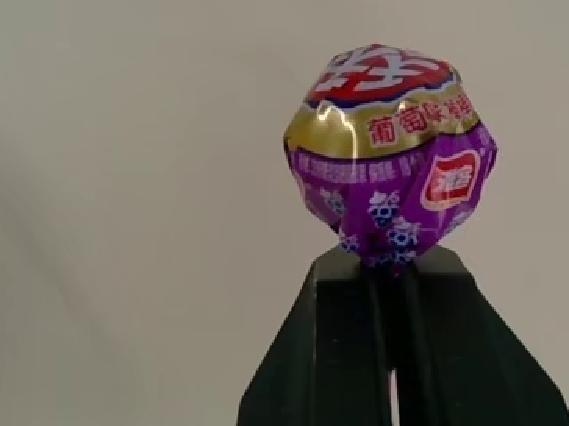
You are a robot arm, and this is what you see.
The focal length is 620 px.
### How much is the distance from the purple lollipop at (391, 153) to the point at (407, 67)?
0.017 metres.

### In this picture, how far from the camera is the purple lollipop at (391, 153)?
0.081 metres.

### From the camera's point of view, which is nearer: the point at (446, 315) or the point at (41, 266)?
The point at (446, 315).

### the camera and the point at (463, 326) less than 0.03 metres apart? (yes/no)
No.

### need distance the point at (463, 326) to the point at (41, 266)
0.182 metres.

